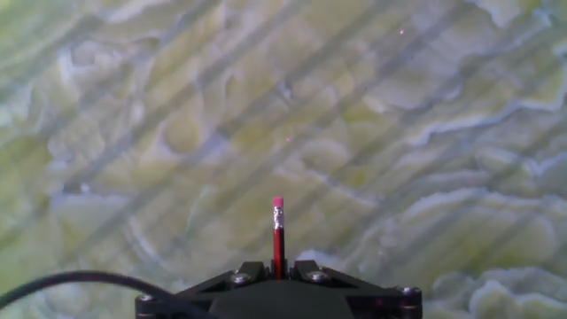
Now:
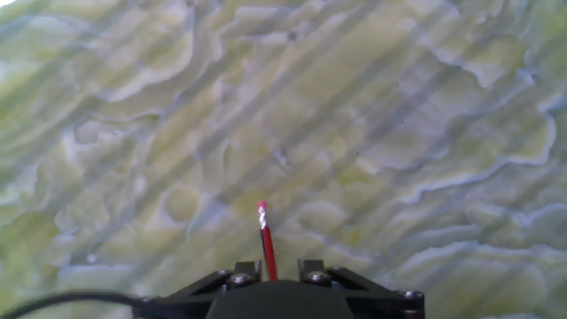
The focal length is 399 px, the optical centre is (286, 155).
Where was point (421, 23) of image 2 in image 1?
out of view
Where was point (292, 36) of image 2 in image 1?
out of view
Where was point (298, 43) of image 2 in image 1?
out of view
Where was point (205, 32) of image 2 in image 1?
out of view
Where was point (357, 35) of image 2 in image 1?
out of view
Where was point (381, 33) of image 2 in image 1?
out of view
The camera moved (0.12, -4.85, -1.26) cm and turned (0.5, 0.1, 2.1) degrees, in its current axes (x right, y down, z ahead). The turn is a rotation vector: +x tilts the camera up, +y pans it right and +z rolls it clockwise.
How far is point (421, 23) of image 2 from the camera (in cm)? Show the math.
Match in image 1: out of view, so can't triangulate
Estimated depth ≈ 32.2 cm
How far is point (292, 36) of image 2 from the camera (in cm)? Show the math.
Match in image 1: out of view, so can't triangulate
Estimated depth ≈ 31.6 cm
